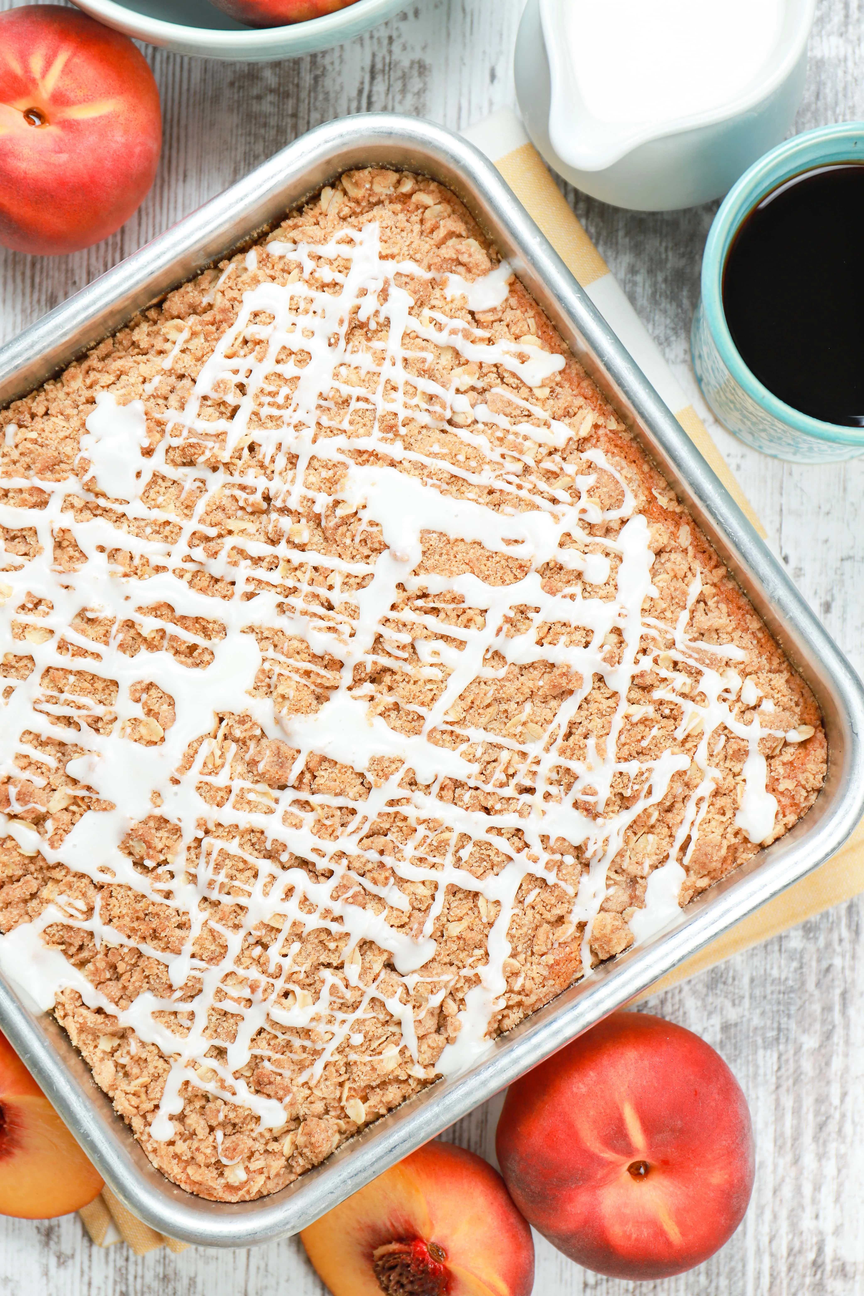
In this image, the depth of the whole nectarine at <631, 1147> is roughly 39 cm.
Relative to the camera, the spot at <461, 341> sits at a depth of 38 cm.
From where the picture was taken, the spot at <430, 584> is about 38 cm away.
The camera is separated from the spot at <240, 20> by 38 cm.
The segment joining the spot at <240, 20> and the spot at <430, 584> has a length of 17 cm.
The distance from the camera to the spot at <499, 226> is 38 cm.
